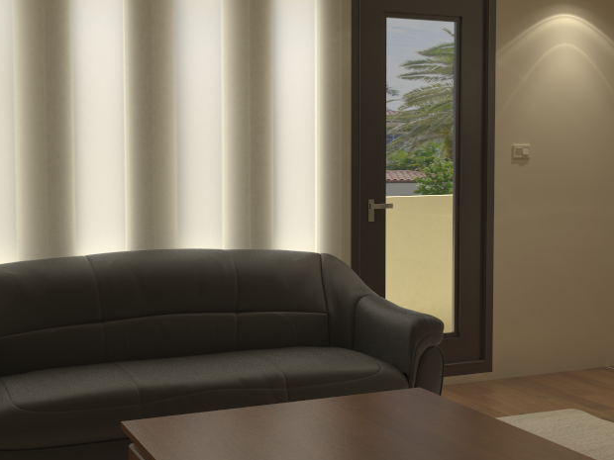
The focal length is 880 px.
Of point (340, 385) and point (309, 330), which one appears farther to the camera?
point (309, 330)

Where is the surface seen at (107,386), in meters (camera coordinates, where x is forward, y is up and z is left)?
(3.52, -0.63, 0.81)

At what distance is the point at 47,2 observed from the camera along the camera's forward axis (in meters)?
4.24

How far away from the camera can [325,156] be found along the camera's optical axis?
4982 mm

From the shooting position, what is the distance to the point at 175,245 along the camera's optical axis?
182 inches

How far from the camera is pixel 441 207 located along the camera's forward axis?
17.8 feet

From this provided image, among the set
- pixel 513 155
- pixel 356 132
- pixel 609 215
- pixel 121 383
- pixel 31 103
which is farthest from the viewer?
pixel 609 215

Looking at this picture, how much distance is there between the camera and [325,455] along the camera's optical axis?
2.64m

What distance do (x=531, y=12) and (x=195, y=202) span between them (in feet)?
8.19

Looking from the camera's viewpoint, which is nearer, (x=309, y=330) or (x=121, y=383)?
(x=121, y=383)

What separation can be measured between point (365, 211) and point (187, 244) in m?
1.12

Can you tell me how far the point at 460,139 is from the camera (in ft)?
17.8

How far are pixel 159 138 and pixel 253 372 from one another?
1.43 metres

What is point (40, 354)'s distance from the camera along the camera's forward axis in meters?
3.90

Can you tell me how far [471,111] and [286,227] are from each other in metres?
1.43

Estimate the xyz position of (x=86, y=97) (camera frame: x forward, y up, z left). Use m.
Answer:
(4.36, 0.67, 1.11)

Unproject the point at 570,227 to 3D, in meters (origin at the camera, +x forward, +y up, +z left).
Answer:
(5.82, 0.02, -1.69)

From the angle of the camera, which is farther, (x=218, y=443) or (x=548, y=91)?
(x=548, y=91)

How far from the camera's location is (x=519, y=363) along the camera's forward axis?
5.71 m

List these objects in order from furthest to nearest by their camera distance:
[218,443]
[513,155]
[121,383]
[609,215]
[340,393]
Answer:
[609,215]
[513,155]
[340,393]
[121,383]
[218,443]

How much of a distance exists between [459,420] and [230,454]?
0.84 metres

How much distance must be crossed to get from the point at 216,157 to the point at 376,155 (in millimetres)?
1018

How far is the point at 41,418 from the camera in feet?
10.9
